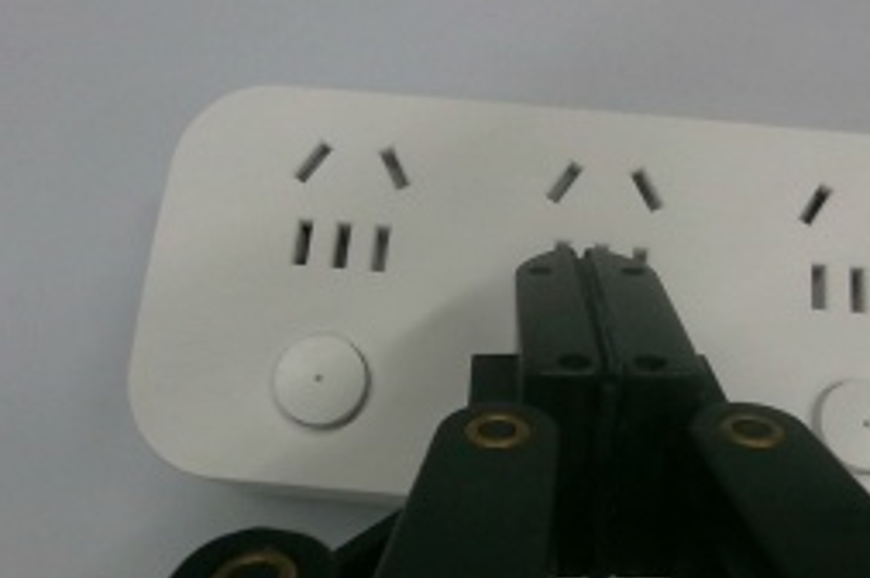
Looking at this photo, what's the depth of the round button near column 321, row 376? I need it in metres. 0.116 meters
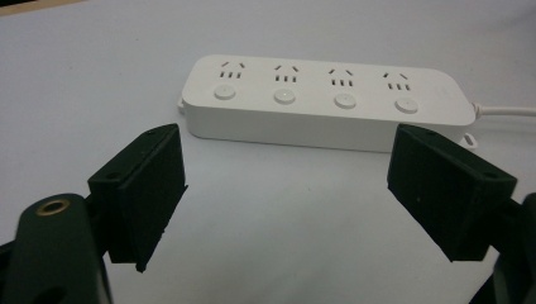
Looking at this photo, what's the depth of the power strip? I need it in metres. 0.188 meters
